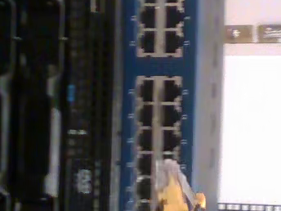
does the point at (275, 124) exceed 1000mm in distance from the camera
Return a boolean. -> True
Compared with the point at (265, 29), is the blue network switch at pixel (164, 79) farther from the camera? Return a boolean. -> False
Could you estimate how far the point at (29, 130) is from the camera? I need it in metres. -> 0.288
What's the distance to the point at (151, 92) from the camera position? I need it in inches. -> 11.4
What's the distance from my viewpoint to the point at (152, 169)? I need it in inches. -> 11.3
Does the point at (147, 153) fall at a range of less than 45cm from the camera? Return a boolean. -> True
